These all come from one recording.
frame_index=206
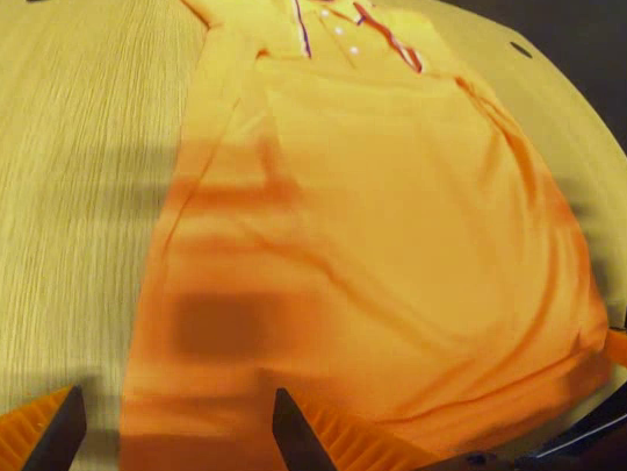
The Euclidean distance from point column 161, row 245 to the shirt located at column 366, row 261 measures 12.2 cm.
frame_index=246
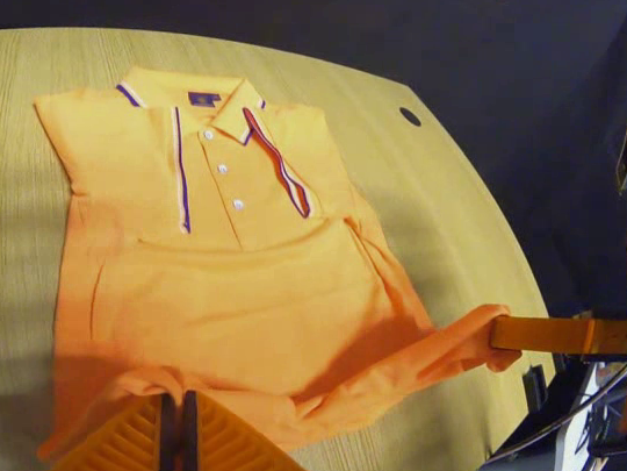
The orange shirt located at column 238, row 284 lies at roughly 29.0 cm from the camera.
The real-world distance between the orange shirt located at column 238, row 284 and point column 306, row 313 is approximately 6.6 cm.
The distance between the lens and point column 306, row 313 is 31.1 cm.
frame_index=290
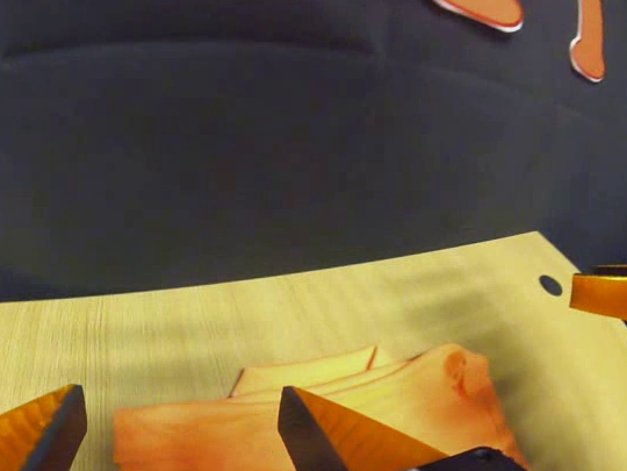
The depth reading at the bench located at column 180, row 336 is 37.5 cm.
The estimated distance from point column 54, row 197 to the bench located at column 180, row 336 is 21.8 cm.
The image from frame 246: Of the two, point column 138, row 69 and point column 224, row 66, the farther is point column 224, row 66.
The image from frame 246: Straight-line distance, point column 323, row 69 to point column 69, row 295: 58.6 cm.
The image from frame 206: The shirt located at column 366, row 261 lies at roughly 22.7 cm from the camera.
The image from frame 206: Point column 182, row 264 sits 19.0 cm from the camera.
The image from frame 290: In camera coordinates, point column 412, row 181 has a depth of 46.4 cm.
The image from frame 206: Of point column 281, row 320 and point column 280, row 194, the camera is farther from point column 280, row 194.
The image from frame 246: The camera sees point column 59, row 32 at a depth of 34.7 cm.
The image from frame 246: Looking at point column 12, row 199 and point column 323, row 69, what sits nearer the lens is point column 12, row 199.
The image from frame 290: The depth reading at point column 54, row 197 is 27.9 cm.
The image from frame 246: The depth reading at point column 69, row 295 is 20.8 cm.
